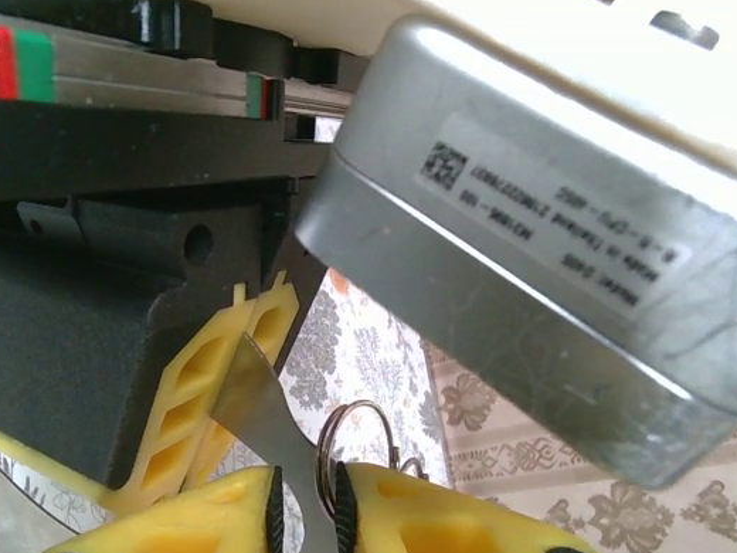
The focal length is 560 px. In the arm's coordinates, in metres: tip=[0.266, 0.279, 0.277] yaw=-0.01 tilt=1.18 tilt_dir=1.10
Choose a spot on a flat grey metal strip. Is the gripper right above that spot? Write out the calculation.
Flat grey metal strip: pixel (251, 393)
Where the gripper would land: (283, 495)
Gap right in the picture ≈ -0.007 m
Gap up in the picture ≈ 0.017 m
Picture right, in the arm's axes = (cos(yaw), sin(yaw)) = (cos(-0.01), sin(-0.01)) = (1.000, -0.010)
Picture up, in the arm's axes = (-sin(yaw), cos(yaw)) = (0.010, 1.000)
Move = gap right * picture right + gap up * picture up = -0.007 * (1.000, -0.010) + 0.017 * (0.010, 1.000) = (-0.007, 0.017) m
Target = tip + move = (0.266, 0.279) + (-0.007, 0.017) = (0.259, 0.296) m
Length of the move = sqrt((-0.007)^2 + 0.017^2) = 0.018 m
Lined up (within 0.02 m)? 0.018 < 0.02, so yes
